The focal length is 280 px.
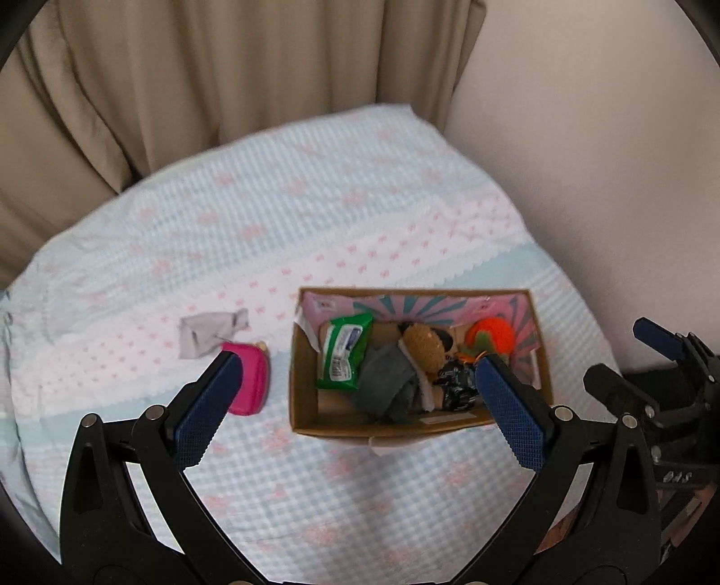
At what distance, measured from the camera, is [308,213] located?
1.680ft

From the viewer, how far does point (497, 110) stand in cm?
59.4

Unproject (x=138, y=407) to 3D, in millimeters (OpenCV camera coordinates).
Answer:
(-365, 214, 313)

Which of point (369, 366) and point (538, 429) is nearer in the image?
point (538, 429)

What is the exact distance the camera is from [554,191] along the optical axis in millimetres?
542

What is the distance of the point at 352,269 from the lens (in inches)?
17.80

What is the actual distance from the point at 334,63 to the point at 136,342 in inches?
30.95

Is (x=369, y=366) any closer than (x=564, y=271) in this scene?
Yes

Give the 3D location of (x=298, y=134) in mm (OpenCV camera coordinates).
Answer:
(-150, -354, 605)

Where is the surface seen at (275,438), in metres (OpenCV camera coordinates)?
(-0.115, 0.220, 0.323)

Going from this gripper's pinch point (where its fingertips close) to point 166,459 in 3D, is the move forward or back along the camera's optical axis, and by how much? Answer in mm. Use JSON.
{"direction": "back", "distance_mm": 85}

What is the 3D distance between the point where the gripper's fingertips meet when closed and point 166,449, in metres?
0.096

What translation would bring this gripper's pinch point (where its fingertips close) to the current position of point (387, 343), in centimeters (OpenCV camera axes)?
(4.0, 5.6, 25.3)

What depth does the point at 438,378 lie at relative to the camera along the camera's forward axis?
0.351 m

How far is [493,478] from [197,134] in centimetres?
97.7

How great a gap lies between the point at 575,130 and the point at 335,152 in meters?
0.568

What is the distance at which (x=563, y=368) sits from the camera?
34.5 centimetres

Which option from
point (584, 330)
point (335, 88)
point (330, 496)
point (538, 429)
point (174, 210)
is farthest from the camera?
point (335, 88)

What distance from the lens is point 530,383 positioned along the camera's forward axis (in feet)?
0.971

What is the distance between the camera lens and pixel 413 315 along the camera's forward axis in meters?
0.383

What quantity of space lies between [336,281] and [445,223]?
238mm

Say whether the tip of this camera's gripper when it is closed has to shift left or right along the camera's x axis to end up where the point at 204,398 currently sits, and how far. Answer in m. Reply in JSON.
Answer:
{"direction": "left", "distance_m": 0.050}

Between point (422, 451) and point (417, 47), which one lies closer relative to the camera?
point (422, 451)

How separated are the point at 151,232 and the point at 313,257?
1.288 ft

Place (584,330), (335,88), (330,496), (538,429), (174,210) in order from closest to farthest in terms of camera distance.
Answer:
1. (538,429)
2. (330,496)
3. (584,330)
4. (174,210)
5. (335,88)

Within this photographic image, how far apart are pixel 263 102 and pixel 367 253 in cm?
52.1

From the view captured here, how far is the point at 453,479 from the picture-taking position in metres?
0.296
